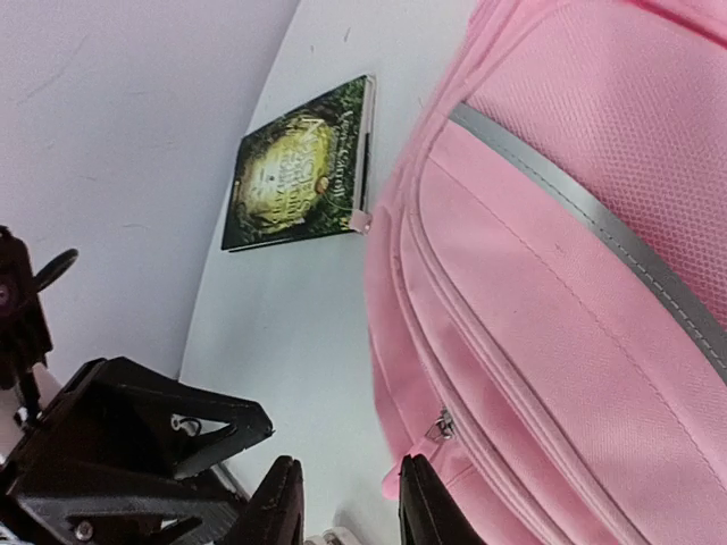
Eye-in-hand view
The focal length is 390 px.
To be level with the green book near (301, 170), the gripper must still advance 31.6 cm.
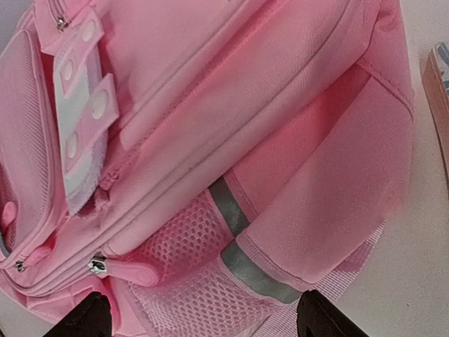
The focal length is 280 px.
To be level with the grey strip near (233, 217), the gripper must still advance 3.8 cm.
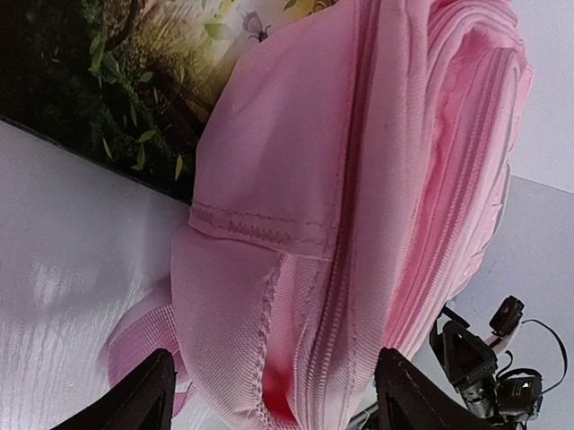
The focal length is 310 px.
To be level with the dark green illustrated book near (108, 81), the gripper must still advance 2.1 cm.
